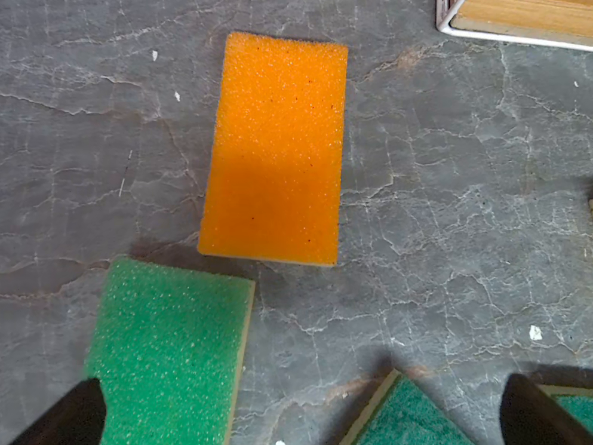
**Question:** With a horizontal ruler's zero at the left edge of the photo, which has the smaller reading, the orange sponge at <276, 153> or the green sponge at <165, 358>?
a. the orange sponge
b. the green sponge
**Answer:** b

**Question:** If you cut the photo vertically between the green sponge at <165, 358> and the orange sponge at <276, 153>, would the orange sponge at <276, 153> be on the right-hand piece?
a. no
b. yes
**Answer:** b

